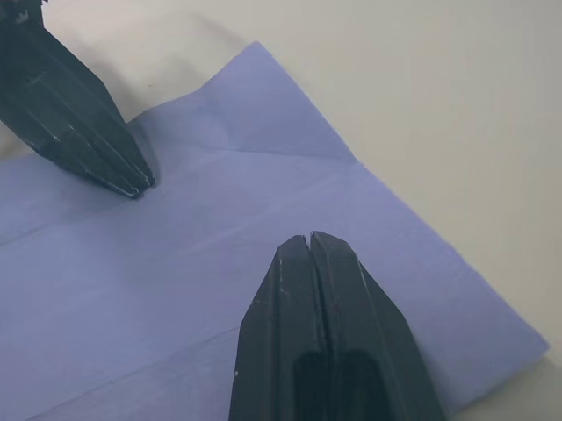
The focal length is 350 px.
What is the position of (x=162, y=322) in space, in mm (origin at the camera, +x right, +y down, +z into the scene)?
(-32, 30, 90)

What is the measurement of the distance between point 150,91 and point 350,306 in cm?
14.2

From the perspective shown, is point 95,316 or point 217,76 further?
point 217,76

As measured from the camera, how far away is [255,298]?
7.1 centimetres

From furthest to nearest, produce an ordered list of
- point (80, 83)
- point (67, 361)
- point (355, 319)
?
point (80, 83)
point (67, 361)
point (355, 319)

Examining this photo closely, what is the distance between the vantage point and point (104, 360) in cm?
8.6

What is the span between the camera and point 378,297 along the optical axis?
0.217 feet

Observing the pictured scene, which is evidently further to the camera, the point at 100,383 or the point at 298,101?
the point at 298,101

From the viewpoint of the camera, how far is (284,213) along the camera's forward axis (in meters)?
0.11

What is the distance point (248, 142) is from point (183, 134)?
0.03m

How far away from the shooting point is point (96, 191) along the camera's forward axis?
12.5cm

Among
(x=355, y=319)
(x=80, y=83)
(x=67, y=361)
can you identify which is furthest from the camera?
(x=80, y=83)

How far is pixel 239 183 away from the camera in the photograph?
0.12m

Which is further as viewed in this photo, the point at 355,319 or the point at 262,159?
the point at 262,159

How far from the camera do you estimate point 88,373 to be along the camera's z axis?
0.279 ft

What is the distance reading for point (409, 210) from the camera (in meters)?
0.11

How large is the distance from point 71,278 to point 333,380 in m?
0.09

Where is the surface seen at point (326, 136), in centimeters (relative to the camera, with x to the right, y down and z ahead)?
(1.7, -2.7, 12.9)

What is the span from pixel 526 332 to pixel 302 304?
0.06 m

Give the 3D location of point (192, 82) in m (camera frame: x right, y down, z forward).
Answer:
(-0.041, -0.059, 0.159)

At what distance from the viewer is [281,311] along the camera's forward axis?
0.206 feet

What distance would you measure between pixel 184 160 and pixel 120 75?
0.266ft

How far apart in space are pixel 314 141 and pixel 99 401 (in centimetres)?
10.2
